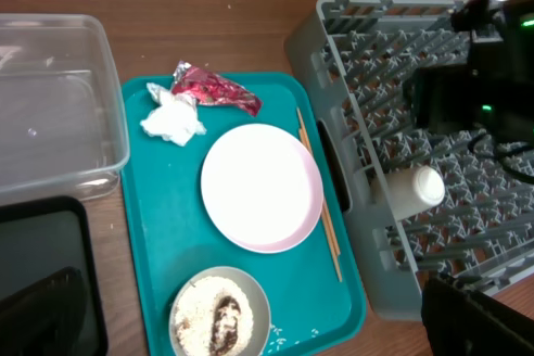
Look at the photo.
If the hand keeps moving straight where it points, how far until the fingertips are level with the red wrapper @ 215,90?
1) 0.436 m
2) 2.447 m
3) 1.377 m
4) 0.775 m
1) 0.436 m
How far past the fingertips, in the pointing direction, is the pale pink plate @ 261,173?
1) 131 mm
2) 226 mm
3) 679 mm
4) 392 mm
4) 392 mm
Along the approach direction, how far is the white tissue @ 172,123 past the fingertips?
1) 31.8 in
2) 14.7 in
2) 14.7 in
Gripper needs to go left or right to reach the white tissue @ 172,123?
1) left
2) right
1) left
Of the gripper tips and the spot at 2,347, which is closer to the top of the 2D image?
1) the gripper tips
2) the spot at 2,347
1) the gripper tips
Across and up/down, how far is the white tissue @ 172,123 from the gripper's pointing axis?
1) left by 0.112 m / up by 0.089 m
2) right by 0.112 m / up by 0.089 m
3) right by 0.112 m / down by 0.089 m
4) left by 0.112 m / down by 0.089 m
4) left by 0.112 m / down by 0.089 m
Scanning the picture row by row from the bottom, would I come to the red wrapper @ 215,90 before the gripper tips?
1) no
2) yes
1) no
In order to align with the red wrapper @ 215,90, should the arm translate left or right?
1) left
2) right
1) left
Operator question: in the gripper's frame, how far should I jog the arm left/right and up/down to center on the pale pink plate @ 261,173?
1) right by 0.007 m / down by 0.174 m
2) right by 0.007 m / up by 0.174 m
1) right by 0.007 m / down by 0.174 m
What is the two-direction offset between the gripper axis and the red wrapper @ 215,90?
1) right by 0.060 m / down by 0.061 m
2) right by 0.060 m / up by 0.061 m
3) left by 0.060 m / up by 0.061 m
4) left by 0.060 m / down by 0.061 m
4) left by 0.060 m / down by 0.061 m
